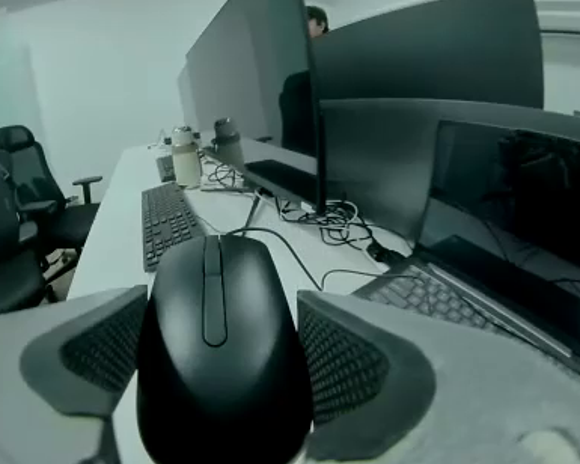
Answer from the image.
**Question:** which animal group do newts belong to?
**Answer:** Newts are amphibians.

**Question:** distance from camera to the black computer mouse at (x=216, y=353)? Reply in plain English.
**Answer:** In this image, the depth of the black computer mouse at (x=216, y=353) is roughly 7.5 cm.

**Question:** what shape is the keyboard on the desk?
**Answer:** It's a long, flat rectangle.

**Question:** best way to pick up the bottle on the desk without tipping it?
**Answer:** grip its sides, lift straight up

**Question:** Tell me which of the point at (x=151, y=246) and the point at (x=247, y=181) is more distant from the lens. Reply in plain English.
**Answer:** Between the point at (x=151, y=246) and the point at (x=247, y=181), the greater distance from the camera belongs to the point at (x=247, y=181).

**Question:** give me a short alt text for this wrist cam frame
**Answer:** Gripper holding a black mouse over an office desk

